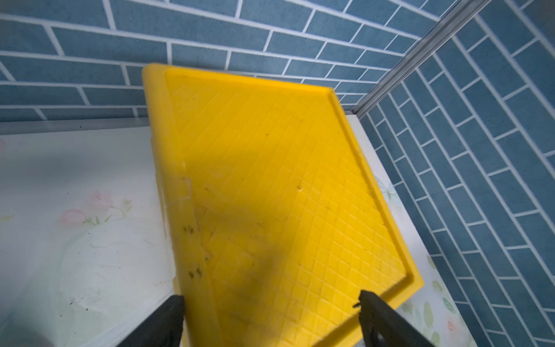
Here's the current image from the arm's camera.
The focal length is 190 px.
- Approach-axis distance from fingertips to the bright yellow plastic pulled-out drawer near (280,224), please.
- Around 4.8 cm forward.
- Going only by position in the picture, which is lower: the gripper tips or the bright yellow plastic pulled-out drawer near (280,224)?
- The gripper tips are lower in the picture.
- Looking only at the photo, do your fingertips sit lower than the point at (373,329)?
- No.
